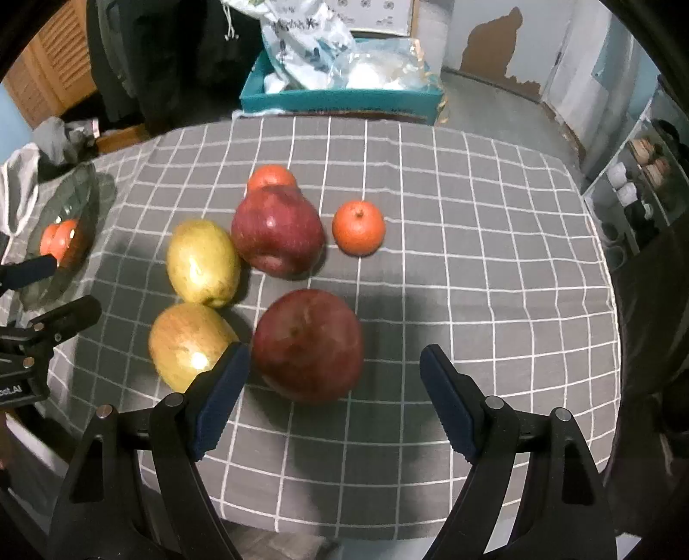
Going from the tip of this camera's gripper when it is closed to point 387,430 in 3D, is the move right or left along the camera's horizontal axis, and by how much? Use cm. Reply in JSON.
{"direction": "right", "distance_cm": 3.8}

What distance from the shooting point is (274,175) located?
0.706ft

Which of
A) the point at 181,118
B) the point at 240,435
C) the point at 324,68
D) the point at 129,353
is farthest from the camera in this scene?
the point at 181,118

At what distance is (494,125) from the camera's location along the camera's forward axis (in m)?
0.864

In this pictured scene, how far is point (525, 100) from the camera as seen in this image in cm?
99.6

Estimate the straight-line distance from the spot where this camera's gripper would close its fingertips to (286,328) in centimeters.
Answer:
3.4

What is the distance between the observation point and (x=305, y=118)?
0.864 ft

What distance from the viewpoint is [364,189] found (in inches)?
10.00

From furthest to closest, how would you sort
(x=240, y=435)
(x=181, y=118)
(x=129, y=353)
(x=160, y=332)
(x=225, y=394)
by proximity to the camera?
1. (x=181, y=118)
2. (x=129, y=353)
3. (x=240, y=435)
4. (x=160, y=332)
5. (x=225, y=394)

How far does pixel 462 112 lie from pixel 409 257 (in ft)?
3.555

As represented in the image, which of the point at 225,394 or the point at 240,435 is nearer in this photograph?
the point at 225,394

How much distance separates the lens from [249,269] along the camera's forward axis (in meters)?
0.227

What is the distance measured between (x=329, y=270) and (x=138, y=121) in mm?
894

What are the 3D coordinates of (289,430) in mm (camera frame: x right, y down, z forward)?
(-31, 108, 165)

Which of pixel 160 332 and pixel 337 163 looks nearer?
pixel 160 332

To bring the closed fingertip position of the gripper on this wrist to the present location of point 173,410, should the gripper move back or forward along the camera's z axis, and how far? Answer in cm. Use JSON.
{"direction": "back", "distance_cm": 6.5}

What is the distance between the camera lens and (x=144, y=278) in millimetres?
216

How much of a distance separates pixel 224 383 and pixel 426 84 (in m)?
0.472

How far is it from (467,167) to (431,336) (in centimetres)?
19.3

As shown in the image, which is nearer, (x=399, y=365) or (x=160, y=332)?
(x=160, y=332)

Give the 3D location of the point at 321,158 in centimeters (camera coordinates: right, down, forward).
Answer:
(-1.2, -12.9, 26.4)

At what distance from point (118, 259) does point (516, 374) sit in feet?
1.314

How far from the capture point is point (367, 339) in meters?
0.202

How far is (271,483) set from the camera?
0.462 ft

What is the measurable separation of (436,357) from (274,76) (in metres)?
0.582

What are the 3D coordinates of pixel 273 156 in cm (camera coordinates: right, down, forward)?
(-6.7, -13.6, 26.9)

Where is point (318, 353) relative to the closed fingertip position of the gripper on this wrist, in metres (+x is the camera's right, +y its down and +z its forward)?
(-0.009, 0.004, 0.010)
